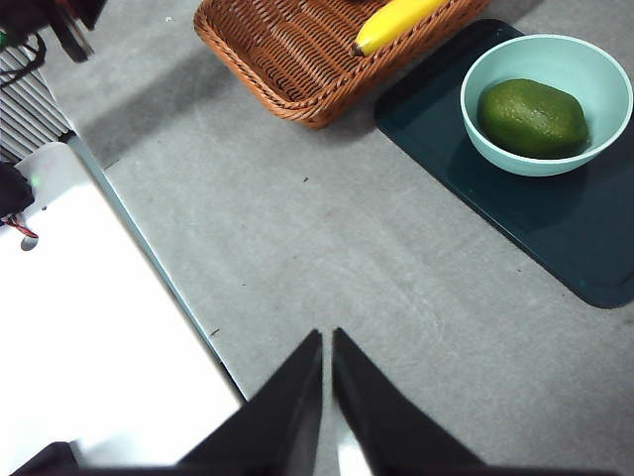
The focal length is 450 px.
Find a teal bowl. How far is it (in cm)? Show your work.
Position in the image: (593, 70)
Edge pixels: (524, 35), (569, 171)
Span in pixels = sqrt((569 - 524)**2 + (171 - 35)**2) = 143 px
True span ~ 11.7 cm
Depth = focal length * true span / span in pixels = 450 * 11.7 / 143 = 36.8 cm
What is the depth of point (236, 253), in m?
0.40
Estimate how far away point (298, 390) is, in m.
0.09
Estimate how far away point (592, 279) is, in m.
0.33
